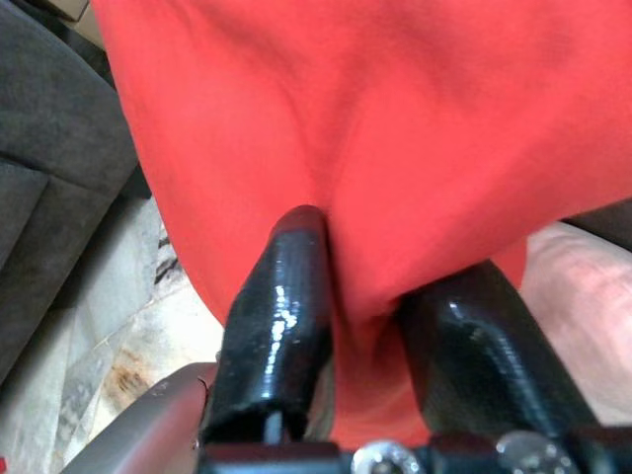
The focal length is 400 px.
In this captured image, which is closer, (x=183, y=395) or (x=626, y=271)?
(x=626, y=271)

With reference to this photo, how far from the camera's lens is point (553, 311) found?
7.10 inches

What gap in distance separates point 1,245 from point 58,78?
34.3cm

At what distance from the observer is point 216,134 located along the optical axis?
0.125m

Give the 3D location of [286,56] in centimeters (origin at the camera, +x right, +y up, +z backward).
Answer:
(-0.6, 4.0, -9.2)

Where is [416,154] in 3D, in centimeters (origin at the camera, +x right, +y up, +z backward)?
(1.6, 1.2, -6.4)

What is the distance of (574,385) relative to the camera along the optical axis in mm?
65

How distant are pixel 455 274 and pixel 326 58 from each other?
0.050 meters

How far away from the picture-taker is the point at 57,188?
0.796m

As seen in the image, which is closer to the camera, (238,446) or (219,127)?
(238,446)

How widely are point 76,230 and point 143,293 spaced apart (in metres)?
0.196

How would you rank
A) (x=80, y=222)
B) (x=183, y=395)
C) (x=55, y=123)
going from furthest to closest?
(x=80, y=222)
(x=55, y=123)
(x=183, y=395)

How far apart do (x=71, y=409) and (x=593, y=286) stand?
3.481ft

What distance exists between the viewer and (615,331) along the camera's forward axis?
6.62 inches

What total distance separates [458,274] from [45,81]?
84.0 cm

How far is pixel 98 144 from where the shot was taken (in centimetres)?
79.4

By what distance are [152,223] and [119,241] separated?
0.389 feet

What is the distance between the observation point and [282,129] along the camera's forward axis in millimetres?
99

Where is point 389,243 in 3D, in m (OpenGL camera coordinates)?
(0.011, -0.002, -0.061)

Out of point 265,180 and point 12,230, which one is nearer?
point 265,180

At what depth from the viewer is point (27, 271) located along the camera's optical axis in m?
0.830

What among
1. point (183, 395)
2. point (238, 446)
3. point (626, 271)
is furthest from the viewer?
point (183, 395)

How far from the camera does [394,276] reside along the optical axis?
0.193 ft
